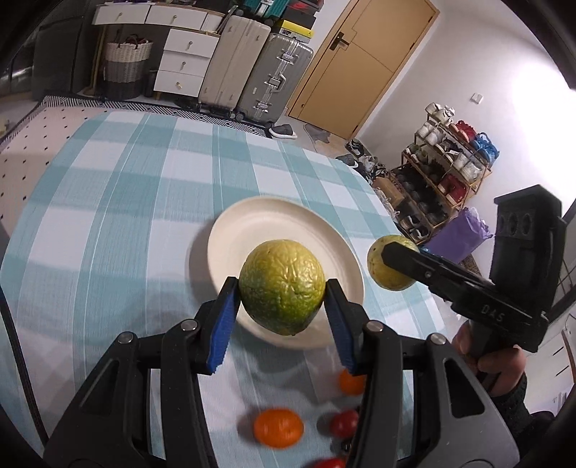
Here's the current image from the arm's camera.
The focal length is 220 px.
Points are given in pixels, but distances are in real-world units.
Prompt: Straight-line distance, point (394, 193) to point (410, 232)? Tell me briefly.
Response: Roughly 0.42m.

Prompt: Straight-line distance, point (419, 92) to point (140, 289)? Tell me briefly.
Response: Roughly 3.54m.

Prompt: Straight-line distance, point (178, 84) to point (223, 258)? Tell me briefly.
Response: Roughly 1.93m.

